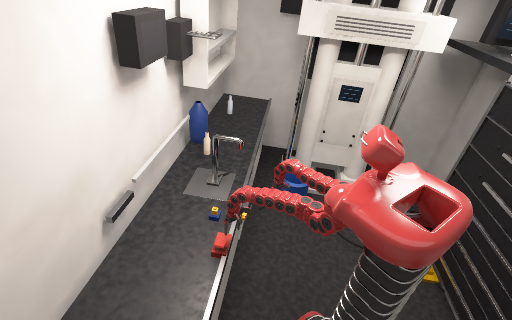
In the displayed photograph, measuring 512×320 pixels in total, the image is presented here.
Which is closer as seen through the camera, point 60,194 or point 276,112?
point 60,194

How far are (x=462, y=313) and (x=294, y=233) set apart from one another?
154.7 centimetres

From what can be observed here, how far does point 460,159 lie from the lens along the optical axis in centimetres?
262.8

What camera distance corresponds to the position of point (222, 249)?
66.36 inches

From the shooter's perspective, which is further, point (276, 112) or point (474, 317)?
point (276, 112)

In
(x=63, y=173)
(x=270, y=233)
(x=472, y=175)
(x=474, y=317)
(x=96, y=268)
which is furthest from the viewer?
(x=270, y=233)

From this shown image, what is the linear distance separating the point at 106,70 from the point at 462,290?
3.054 metres

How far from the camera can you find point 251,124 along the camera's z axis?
3231 millimetres

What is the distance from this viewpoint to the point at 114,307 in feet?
4.570

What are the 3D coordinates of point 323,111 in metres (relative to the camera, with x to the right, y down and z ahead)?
(0.801, -0.575, 3.346)

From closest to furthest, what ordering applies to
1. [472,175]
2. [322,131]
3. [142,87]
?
1. [142,87]
2. [472,175]
3. [322,131]

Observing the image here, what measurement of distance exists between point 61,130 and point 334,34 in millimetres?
2478

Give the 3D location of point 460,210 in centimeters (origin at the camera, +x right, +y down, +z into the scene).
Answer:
(76.6, 18.9, 105.7)

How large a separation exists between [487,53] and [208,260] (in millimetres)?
2957

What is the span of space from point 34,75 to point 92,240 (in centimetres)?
94.1

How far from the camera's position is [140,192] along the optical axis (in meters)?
2.080

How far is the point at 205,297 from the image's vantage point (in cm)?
148.1

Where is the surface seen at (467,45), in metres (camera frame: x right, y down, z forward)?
(2.132, -1.154, 2.844)

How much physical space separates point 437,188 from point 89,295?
1.709 meters

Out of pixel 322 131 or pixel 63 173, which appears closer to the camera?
pixel 63 173

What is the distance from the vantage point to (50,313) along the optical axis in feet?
4.435

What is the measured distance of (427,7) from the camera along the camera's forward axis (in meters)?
2.851

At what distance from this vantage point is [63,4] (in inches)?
44.68
